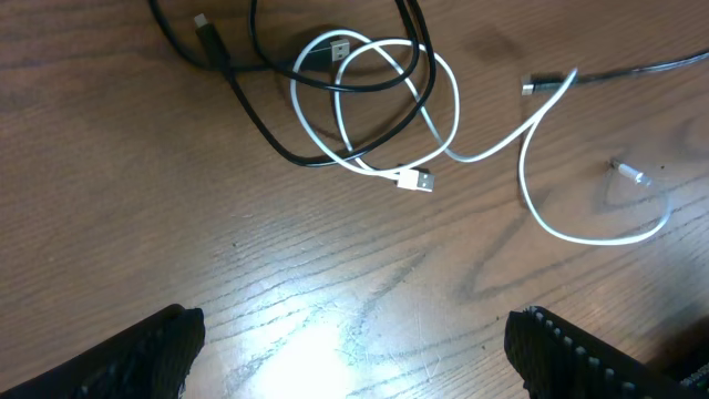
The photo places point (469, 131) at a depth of 10 inches.
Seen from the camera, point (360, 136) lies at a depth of 10 inches.
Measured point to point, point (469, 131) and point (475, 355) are 7 inches apart.
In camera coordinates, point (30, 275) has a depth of 8 inches.
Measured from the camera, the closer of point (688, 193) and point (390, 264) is point (390, 264).
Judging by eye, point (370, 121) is 10 inches from the camera.
